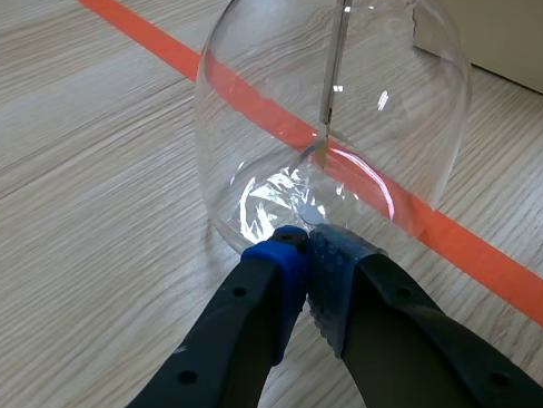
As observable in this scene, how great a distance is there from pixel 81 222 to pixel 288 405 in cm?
11.8

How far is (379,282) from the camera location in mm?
91

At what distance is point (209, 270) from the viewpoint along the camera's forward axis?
17.5 cm

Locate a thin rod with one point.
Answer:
(338, 40)

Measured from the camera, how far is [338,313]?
107 mm

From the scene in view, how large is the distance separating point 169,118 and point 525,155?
0.185 m

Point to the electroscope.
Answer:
[332,118]

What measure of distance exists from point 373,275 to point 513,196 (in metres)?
0.142

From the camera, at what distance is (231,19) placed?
133 millimetres

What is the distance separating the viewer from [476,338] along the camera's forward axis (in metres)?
0.074

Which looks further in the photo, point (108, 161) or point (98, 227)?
point (108, 161)

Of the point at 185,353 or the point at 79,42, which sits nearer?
the point at 185,353

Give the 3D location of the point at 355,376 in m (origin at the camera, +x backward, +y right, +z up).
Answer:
(-0.104, 0.020, -0.042)

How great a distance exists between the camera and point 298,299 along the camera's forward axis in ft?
0.384

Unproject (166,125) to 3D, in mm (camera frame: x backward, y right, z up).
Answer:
(-234, -56, 41)

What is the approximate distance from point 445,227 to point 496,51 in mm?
130

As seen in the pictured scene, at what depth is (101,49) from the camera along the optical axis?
0.282 meters

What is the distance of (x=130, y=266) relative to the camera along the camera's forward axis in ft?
0.579

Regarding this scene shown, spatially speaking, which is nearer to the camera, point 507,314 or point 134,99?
point 507,314
